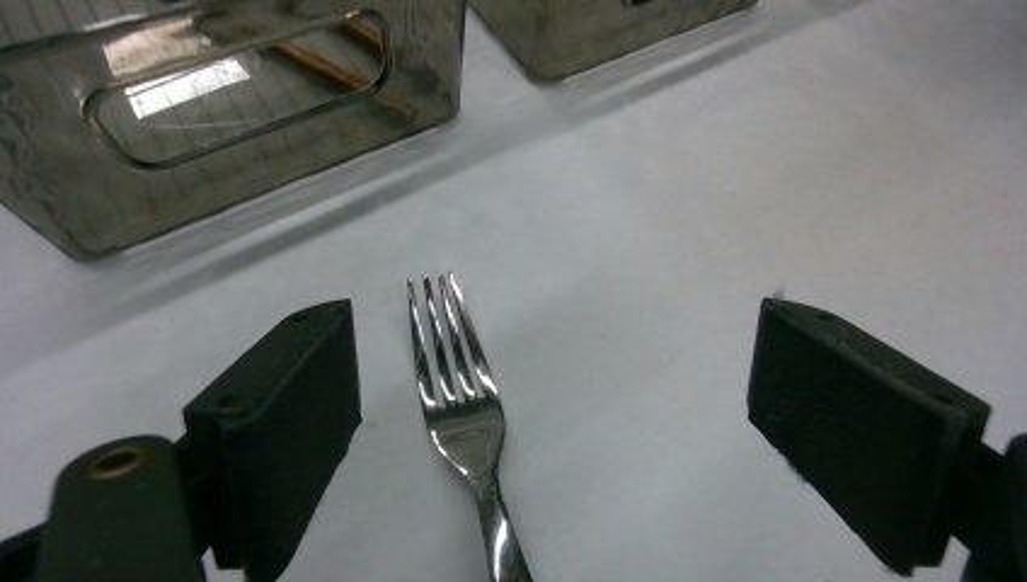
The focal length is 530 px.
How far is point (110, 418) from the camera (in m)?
0.153
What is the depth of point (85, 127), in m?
0.136
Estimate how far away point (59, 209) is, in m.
0.150
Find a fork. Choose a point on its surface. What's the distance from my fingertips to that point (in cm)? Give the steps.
Where the fingertips would meet: at (557, 326), depth ≈ 11.4 cm
Fork: at (461, 411), depth ≈ 16.4 cm
Forward = object depth - fingertip depth = 16.4 - 11.4 = 5.0 cm
Right of the fingertips ≈ -2.6 cm
Down from the fingertips ≈ 3.0 cm
Total distance = √(forward² + right² + down²) = √(5.0² + (-2.6)² + 3.0²) = 6.4 cm
